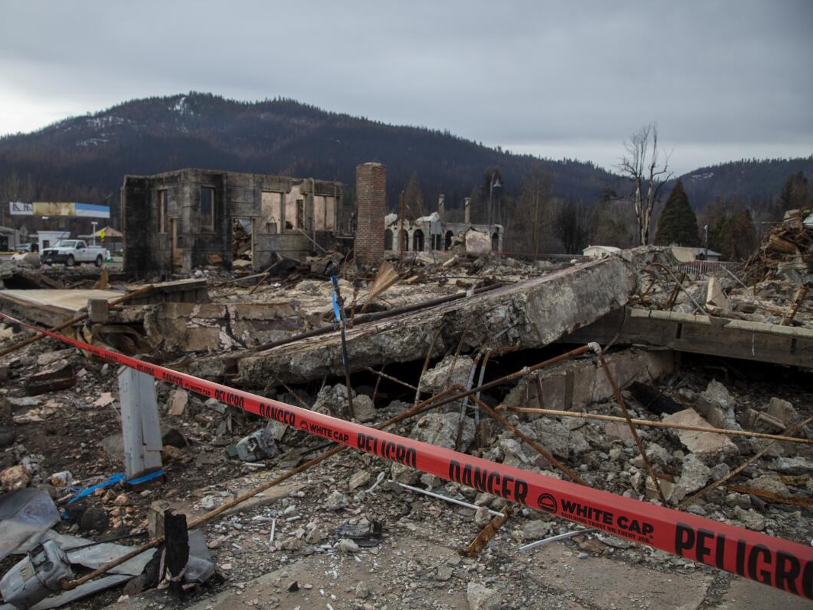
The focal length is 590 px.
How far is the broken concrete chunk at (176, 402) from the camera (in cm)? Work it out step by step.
Opposite edges: (177, 389), (177, 416)
Real span ≈ 25.6 cm
Apparent span = 416 − 389 = 27 px
Distance from the camera = focal length × real span / apparent span = 590 × 25.6 / 27 = 559.4 cm
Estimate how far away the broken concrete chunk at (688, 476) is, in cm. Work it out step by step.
Opposite edges: (694, 454), (675, 504)
Real span ≈ 35.6 cm
Apparent span = √((694 − 675)² + (504 − 454)²) = 53 px
Distance from the camera = focal length × real span / apparent span = 590 × 35.6 / 53 = 396.3 cm
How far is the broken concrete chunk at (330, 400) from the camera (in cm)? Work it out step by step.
Opposite edges: (311, 407), (353, 407)
Real span ≈ 35.5 cm
Apparent span = 353 − 311 = 42 px
Distance from the camera = focal length × real span / apparent span = 590 × 35.5 / 42 = 498.7 cm
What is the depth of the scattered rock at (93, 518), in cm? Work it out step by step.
Opposite edges: (78, 521), (109, 521)
Real span ≈ 18.8 cm
Apparent span = 109 − 78 = 31 px
Distance from the camera = focal length × real span / apparent span = 590 × 18.8 / 31 = 357.8 cm
